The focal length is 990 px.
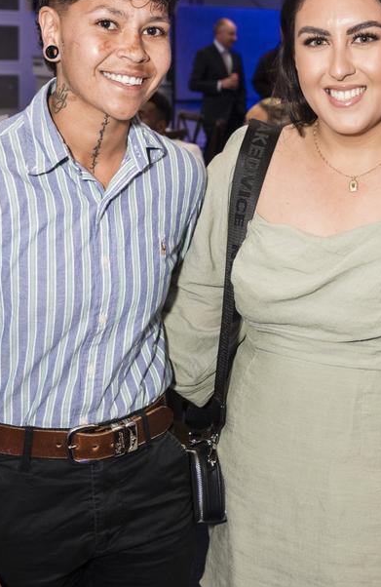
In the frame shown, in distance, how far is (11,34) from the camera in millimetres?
14552

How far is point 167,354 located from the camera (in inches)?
65.3

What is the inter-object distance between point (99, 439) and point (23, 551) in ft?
0.68

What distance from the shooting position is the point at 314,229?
1.52 metres

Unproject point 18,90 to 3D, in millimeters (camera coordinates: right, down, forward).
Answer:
(-2578, -3039, 14925)

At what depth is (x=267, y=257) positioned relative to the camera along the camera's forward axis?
4.98 feet

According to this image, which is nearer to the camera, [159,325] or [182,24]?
[159,325]

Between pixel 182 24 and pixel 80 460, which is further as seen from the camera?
pixel 182 24

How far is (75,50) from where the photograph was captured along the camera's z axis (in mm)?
1426

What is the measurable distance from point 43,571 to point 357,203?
0.73 meters

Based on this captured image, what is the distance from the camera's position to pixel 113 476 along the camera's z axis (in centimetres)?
149

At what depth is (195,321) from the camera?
1654 millimetres

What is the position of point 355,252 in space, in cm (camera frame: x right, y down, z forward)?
(24, -6, 145)

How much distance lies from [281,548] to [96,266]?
540 mm

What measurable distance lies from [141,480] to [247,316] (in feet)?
0.98

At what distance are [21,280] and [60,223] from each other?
97mm

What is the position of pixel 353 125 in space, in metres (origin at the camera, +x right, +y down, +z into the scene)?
(0.24, -0.25, 1.47)

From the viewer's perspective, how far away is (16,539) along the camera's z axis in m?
1.48

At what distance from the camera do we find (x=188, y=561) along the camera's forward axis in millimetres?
1647

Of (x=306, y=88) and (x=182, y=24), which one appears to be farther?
(x=182, y=24)

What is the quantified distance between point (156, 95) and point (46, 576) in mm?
3047
